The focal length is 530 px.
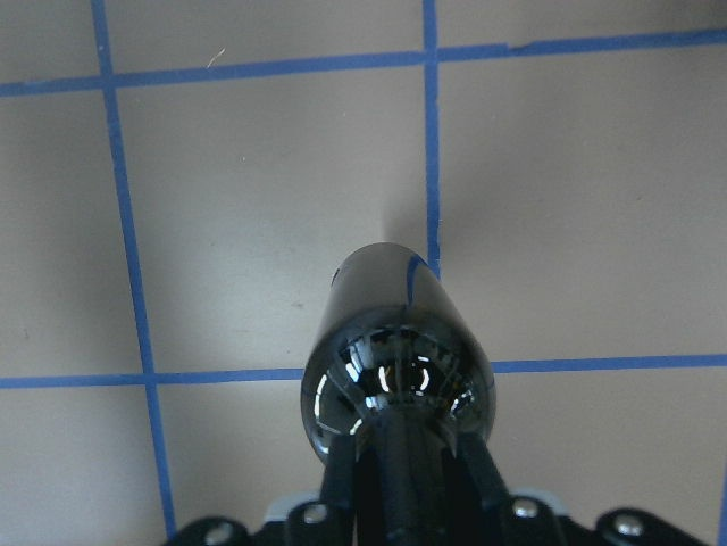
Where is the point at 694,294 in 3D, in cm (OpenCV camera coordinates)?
(25.1, 1.9, 40.4)

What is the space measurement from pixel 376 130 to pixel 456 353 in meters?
0.246

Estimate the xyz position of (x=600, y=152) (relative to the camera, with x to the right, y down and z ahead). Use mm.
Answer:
(169, -86, 386)

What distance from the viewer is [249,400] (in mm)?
445

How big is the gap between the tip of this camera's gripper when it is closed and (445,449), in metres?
0.017

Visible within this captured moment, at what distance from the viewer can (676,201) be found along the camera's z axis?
39.0 cm

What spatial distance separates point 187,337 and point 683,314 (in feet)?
1.302

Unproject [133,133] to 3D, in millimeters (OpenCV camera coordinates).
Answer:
(-182, -104, 402)

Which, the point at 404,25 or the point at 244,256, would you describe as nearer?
the point at 404,25

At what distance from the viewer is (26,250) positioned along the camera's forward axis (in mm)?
427

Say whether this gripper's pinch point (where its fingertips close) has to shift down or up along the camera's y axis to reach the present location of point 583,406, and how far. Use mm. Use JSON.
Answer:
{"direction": "down", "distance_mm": 52}

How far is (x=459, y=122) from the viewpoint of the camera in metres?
0.387

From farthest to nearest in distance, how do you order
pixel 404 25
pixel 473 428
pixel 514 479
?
pixel 514 479, pixel 404 25, pixel 473 428

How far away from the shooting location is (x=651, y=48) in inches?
14.50

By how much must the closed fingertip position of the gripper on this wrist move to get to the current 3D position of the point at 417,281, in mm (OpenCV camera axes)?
(11, -54, 84)

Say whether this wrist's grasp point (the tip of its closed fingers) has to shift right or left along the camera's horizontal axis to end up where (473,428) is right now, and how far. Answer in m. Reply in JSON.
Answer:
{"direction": "right", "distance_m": 0.025}

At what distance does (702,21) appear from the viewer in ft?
1.189

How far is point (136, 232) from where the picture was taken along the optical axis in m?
0.419

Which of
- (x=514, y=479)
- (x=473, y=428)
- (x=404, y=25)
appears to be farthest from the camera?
(x=514, y=479)

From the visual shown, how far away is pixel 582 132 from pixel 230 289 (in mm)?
295

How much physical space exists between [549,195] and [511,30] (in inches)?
4.76

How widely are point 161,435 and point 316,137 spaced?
0.288 m

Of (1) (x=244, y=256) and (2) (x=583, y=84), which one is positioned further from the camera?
(1) (x=244, y=256)

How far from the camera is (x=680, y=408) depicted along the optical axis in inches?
16.72

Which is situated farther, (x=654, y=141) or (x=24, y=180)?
(x=24, y=180)

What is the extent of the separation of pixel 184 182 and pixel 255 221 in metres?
0.062

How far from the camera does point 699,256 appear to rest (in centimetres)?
39.8
